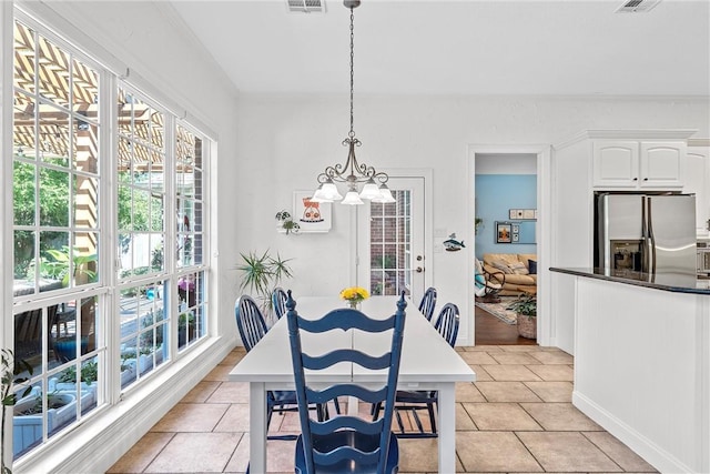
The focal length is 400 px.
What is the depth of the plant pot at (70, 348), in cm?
202.0
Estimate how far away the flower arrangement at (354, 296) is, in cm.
262.7
